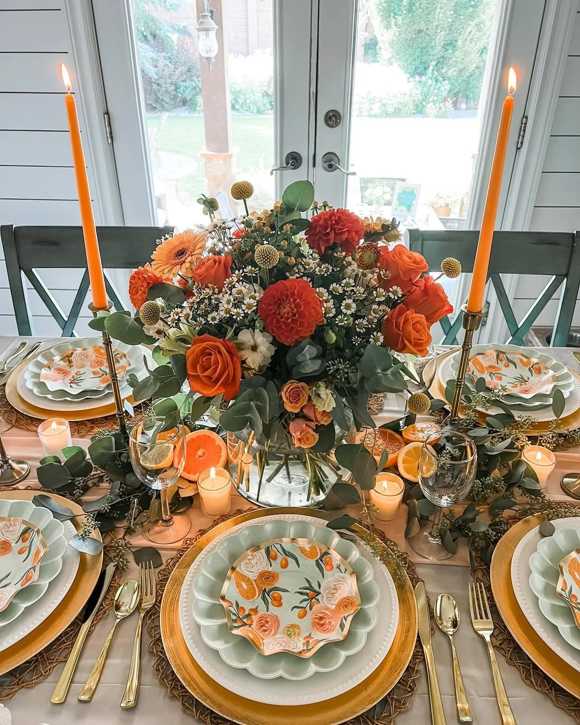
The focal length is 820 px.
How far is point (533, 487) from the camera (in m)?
1.20
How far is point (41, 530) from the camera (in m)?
1.13
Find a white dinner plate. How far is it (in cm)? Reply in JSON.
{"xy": [283, 686], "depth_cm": 94.7}
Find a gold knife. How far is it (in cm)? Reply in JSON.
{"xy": [82, 636], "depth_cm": 101.7}
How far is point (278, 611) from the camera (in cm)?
103.5
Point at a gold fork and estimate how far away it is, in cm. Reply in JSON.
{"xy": [136, 657], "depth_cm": 99.3}
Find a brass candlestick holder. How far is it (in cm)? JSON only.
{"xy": [113, 374], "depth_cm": 119.6}
